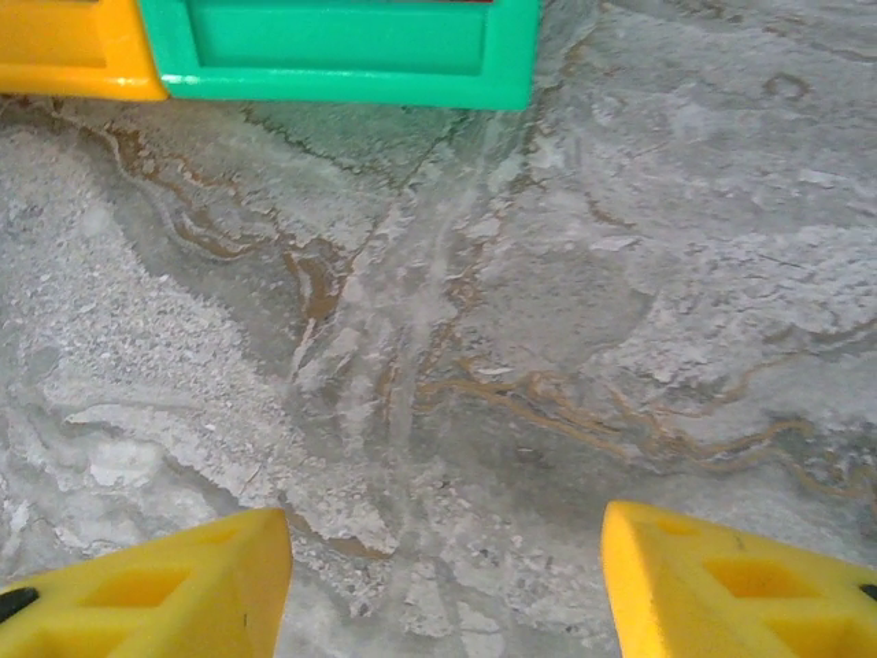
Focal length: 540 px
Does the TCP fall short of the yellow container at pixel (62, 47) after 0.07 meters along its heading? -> Yep
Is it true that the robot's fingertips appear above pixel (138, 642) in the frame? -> Yep
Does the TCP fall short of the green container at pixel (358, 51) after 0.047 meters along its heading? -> Yep
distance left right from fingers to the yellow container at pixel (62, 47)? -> Left 12.4 centimeters
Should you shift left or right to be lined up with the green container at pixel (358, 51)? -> Left
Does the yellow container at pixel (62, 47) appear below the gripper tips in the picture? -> Nope
